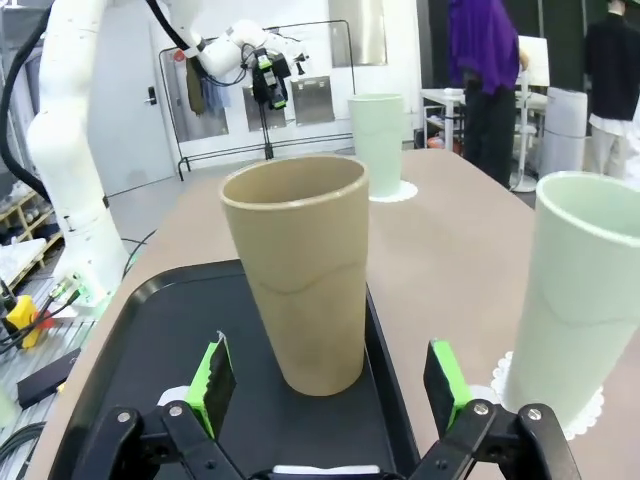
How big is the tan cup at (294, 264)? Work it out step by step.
Real size ≈ 16.4 cm
Edges: (294, 159), (294, 388)
Size in pixels = 388 - 159 = 229 px
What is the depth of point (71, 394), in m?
0.258
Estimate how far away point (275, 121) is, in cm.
373.9
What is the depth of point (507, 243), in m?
0.408
